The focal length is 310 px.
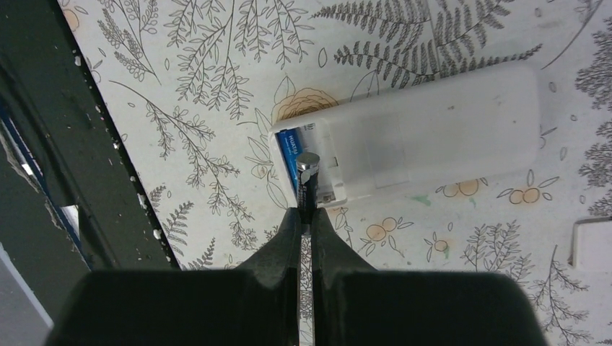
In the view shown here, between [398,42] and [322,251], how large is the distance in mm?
117

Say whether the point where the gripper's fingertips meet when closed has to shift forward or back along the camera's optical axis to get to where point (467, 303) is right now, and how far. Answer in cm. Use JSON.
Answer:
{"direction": "back", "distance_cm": 11.8}

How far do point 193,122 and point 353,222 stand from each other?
114 millimetres

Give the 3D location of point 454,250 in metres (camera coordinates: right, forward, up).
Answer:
(0.092, 0.197, -0.047)

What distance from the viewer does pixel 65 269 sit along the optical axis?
22.6 centimetres

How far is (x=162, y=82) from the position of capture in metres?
0.172

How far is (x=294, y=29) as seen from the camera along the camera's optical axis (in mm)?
156

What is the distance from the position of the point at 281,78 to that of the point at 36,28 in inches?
5.29

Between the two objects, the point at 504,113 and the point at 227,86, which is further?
the point at 227,86

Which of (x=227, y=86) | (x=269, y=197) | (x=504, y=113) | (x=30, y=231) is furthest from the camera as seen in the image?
(x=30, y=231)

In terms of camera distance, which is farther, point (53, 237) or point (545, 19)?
point (53, 237)

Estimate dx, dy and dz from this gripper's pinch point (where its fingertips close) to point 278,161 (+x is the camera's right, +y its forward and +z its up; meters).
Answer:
(-0.015, 0.020, 0.026)

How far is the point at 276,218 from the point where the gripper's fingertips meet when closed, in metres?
0.054

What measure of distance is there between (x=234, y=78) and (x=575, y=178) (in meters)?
0.198

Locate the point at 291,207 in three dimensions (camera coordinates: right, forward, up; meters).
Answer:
(-0.008, 0.141, -0.014)

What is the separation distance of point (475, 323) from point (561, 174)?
0.191m

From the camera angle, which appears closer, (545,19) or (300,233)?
(300,233)

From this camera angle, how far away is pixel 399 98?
0.489 feet

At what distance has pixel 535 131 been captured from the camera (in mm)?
148

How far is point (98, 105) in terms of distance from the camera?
18.0 centimetres

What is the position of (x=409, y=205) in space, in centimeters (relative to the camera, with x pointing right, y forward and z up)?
(6.1, 18.8, -1.8)

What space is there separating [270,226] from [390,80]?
11.4 centimetres

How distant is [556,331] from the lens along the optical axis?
21.6cm

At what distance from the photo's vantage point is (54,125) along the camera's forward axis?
187 millimetres

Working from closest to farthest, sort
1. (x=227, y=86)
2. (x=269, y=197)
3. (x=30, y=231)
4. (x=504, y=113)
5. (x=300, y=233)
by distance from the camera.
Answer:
(x=300, y=233) < (x=504, y=113) < (x=227, y=86) < (x=269, y=197) < (x=30, y=231)

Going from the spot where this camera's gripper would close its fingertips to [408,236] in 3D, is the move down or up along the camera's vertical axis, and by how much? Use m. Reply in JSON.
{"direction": "down", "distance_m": 0.019}

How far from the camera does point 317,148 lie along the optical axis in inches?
6.47
